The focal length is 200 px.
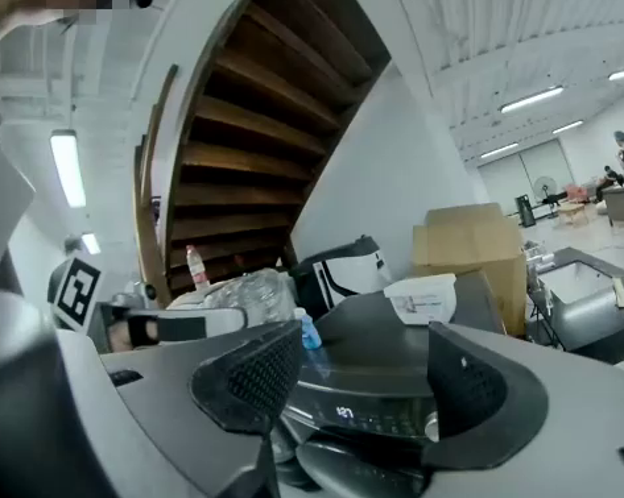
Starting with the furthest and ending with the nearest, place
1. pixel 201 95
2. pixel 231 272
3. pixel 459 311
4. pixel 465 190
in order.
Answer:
1. pixel 231 272
2. pixel 465 190
3. pixel 201 95
4. pixel 459 311

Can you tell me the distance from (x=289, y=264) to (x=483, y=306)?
7.000 feet

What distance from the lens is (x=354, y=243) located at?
139.0 centimetres

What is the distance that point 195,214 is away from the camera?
1.436 m

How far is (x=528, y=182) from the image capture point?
3.693 metres

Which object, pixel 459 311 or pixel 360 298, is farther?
pixel 360 298

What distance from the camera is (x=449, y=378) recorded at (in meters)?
0.062

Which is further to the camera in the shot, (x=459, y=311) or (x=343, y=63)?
(x=343, y=63)

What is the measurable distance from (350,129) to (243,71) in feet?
3.453

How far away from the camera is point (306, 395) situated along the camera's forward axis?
1.198 ft

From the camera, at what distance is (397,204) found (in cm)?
150.6

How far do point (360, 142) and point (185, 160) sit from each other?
1.336 meters

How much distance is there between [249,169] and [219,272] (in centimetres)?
105.9

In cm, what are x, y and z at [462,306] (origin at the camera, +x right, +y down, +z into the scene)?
(35.5, 15.1, 39.1)

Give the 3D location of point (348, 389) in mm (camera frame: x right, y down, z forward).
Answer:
(53, 245, 308)

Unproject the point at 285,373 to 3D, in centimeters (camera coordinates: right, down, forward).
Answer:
(-1.5, 6.1, 9.3)

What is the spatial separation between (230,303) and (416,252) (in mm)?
911

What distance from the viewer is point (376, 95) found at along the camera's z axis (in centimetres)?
137.5

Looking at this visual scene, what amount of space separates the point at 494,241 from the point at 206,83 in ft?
5.445

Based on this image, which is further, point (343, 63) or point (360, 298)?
point (343, 63)

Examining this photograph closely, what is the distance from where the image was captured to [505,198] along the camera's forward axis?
4.250 m

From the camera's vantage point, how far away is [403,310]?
0.430 metres

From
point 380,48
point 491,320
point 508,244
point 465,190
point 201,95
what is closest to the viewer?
point 491,320
